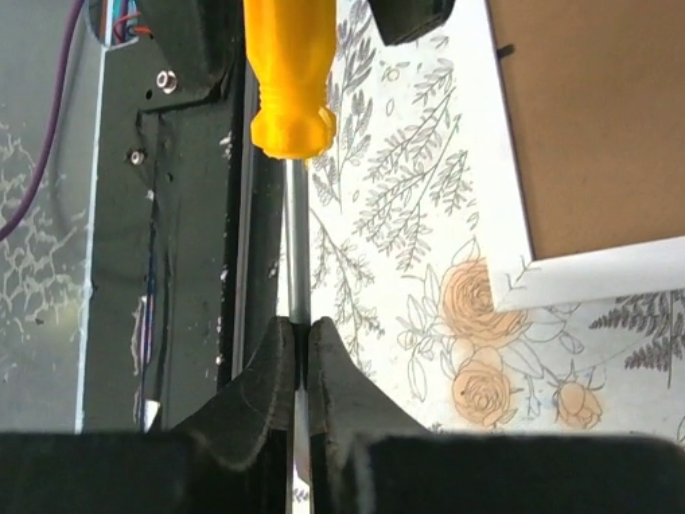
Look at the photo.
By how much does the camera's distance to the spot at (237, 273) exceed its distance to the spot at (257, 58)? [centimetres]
23.3 cm

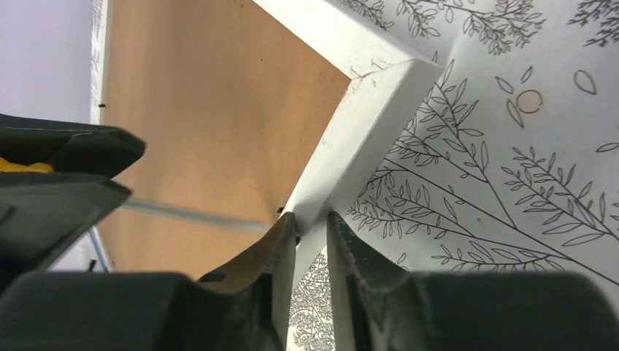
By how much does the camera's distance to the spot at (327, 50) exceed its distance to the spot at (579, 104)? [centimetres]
3.0 cm

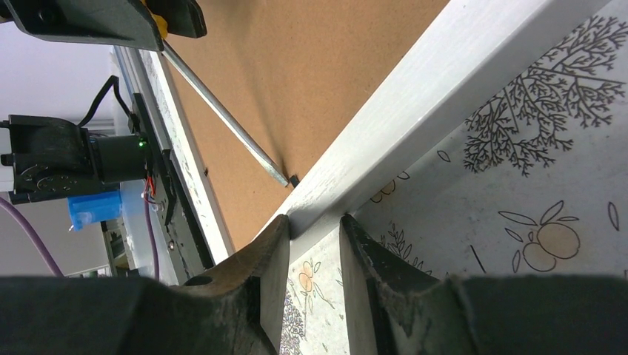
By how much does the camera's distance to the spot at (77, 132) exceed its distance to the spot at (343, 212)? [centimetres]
24.1 cm

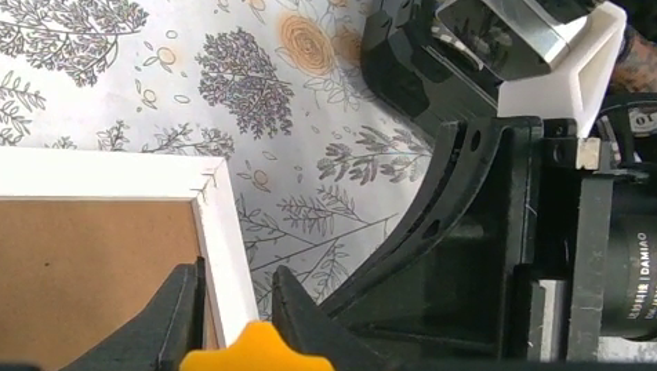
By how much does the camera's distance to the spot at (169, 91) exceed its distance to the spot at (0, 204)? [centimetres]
8.8 cm

